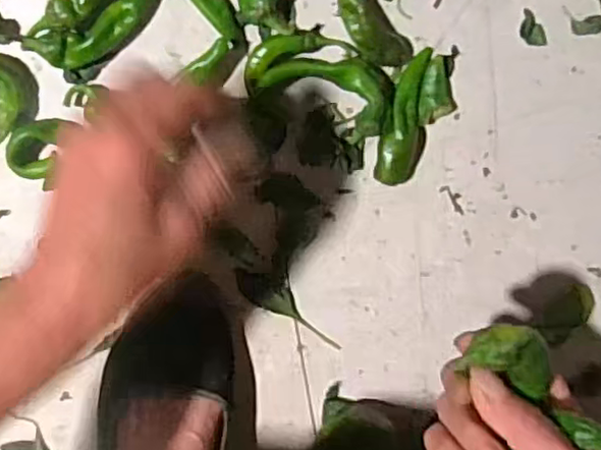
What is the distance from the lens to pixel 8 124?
15.40 inches

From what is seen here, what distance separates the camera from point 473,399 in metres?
0.353

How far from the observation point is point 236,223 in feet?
1.438

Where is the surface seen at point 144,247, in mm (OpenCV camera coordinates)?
(-67, 9, 267)

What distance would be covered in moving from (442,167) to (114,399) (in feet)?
0.889

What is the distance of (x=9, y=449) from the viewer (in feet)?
1.587

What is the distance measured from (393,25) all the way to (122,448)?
1.092ft

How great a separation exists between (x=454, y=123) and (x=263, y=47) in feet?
0.444

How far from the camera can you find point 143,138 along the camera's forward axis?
26.0cm

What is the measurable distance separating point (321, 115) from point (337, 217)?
71 millimetres

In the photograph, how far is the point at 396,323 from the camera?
47.6 centimetres

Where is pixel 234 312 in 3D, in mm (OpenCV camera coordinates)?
(-48, 58, 457)

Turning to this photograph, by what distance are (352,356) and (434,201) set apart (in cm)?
12.4

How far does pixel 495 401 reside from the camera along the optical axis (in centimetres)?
34.9

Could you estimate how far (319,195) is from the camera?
441 mm

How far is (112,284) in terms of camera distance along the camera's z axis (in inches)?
10.38

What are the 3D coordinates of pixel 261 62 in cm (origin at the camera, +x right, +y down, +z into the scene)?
(-2.5, -10.3, 39.5)

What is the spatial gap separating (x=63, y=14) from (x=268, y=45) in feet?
0.430
